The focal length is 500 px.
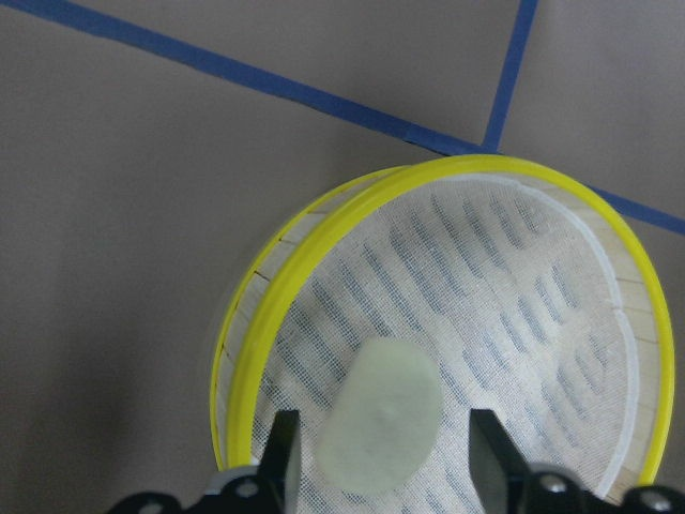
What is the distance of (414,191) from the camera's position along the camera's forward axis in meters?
0.218

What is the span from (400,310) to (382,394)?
0.131 feet

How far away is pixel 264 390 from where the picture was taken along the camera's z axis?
207 mm

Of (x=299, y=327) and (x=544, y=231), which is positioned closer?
(x=299, y=327)

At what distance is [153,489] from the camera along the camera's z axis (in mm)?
229

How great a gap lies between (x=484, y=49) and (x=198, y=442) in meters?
0.246

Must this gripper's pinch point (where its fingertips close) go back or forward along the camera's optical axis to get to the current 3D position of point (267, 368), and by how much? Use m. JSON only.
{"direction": "forward", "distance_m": 0.046}

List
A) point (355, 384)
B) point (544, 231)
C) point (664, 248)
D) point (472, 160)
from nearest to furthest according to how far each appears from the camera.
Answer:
point (472, 160) < point (355, 384) < point (544, 231) < point (664, 248)

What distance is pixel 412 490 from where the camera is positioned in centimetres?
24.0

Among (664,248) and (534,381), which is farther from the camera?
(664,248)

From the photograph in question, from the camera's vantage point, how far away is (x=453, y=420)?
245mm

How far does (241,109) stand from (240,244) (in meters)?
0.061

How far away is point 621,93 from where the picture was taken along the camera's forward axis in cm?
29.8

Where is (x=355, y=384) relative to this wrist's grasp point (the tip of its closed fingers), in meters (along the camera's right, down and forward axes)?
(-0.008, 0.000, 0.063)

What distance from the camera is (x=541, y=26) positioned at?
27.5cm

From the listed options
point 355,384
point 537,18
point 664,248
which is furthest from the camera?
point 664,248

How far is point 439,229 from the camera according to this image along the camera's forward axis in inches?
8.96

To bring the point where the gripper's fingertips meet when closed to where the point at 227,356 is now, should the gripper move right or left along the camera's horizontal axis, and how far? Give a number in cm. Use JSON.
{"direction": "left", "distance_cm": 6.2}

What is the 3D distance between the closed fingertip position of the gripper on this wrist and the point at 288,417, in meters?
0.033

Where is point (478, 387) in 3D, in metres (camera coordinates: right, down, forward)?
(0.066, 0.066, 0.248)

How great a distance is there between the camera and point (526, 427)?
0.851ft

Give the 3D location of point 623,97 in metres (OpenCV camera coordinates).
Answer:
(0.167, -0.096, 0.299)

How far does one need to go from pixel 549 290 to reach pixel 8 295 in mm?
247

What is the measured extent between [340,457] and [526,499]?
13.3cm

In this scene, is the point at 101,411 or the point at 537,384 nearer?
the point at 101,411

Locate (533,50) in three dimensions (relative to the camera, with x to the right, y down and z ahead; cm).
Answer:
(10.4, -11.4, 27.5)

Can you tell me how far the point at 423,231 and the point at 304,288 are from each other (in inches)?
2.38
